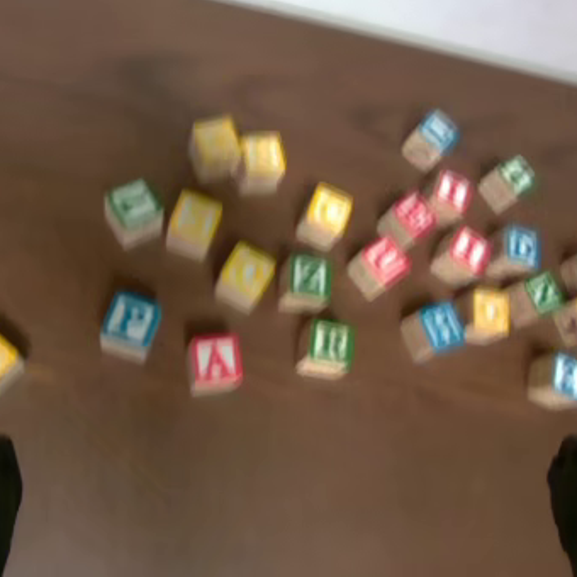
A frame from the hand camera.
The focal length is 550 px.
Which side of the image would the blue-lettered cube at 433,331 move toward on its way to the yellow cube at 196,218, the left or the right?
Left
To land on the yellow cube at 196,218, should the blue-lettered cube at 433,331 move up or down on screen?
Up
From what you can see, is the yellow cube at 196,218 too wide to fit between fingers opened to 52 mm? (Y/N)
N
